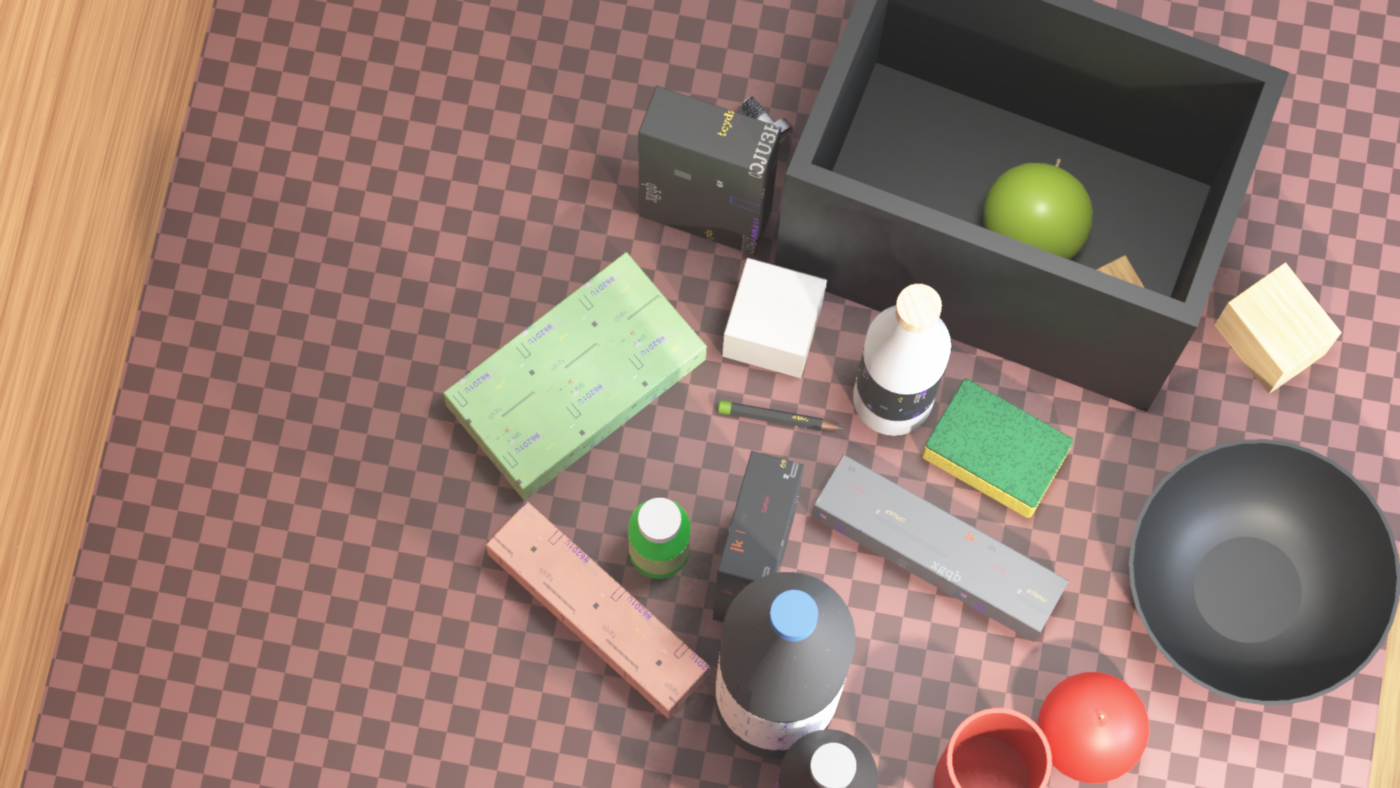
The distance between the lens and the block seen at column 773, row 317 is 2.3 meters.
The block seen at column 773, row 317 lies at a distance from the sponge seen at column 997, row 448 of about 0.2 meters.
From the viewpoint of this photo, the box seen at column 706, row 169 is 2.2 meters away.
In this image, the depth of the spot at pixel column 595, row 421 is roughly 2.3 meters.
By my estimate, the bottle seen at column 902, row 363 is 2.2 meters from the camera.
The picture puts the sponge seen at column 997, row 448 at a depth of 2.3 meters.
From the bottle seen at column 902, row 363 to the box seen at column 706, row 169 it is 0.2 meters.
